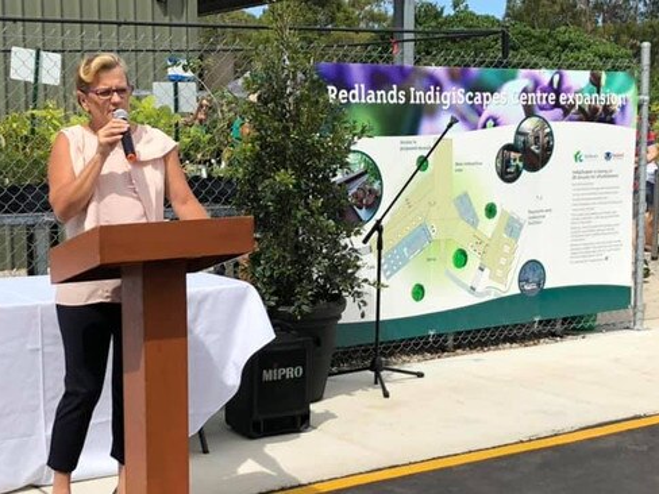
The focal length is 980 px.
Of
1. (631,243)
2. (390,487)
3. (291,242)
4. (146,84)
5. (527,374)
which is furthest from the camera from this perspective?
(146,84)

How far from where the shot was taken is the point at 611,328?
26.8 feet

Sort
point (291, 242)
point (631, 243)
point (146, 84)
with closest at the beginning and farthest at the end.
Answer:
point (291, 242) < point (631, 243) < point (146, 84)

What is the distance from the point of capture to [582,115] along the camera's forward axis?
756 cm

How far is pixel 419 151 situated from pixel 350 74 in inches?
30.3

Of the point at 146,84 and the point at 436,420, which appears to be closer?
the point at 436,420

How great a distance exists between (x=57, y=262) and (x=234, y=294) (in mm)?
1941

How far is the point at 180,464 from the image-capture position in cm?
285

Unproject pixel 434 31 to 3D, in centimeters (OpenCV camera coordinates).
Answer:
(75, -154, 703)

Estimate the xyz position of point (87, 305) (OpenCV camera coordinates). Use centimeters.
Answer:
(-88, 21, 353)

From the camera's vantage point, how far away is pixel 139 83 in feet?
35.7

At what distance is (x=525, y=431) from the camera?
17.8ft

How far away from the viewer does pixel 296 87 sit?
561 centimetres

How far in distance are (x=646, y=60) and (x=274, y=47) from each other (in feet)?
11.6

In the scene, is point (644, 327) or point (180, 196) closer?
point (180, 196)

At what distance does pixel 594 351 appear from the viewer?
24.1ft

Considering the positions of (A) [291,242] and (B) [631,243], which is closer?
(A) [291,242]

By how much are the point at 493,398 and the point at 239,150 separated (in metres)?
2.18

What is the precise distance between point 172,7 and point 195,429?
7968 millimetres

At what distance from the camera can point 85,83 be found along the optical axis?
339 cm

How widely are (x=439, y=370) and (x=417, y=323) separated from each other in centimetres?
38

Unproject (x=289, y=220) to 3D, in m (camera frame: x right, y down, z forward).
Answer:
(-0.22, -0.15, 5.51)

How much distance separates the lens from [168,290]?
2856 mm
